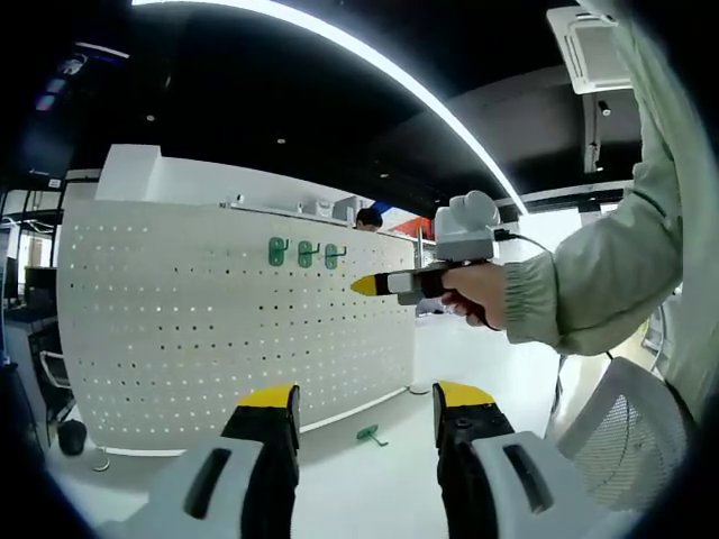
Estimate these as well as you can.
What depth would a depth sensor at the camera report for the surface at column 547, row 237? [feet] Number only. 13.6
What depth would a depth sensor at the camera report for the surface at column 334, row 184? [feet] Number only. 11.0
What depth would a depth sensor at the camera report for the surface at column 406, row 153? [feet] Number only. 9.7
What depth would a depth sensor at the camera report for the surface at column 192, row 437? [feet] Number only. 0.7
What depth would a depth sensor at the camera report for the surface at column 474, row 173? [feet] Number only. 11.3
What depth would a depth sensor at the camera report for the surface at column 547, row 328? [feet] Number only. 0.5
